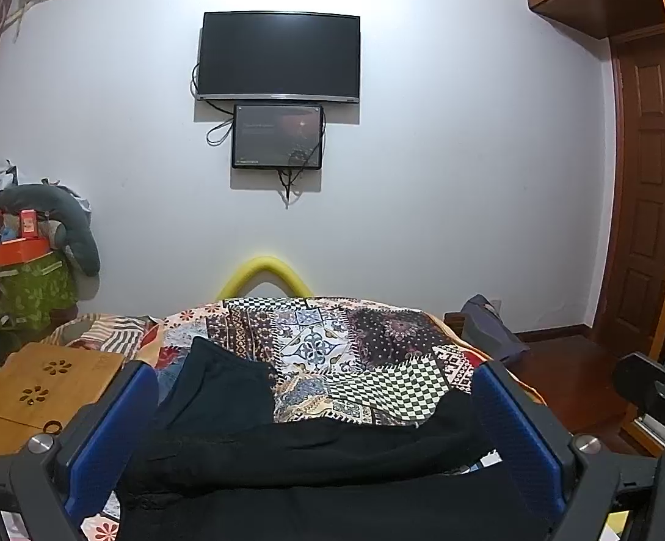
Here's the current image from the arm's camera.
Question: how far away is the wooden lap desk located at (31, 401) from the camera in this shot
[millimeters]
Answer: The depth is 593 mm.

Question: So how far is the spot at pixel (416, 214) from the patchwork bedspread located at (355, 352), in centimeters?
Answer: ~108.7 cm

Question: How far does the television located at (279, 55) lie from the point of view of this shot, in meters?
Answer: Roughly 1.477 m.

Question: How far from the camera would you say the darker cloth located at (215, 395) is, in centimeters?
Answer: 68.2 cm.

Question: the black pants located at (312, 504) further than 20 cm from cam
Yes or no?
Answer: yes

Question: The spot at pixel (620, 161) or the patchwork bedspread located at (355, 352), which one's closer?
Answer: Going with the patchwork bedspread located at (355, 352).

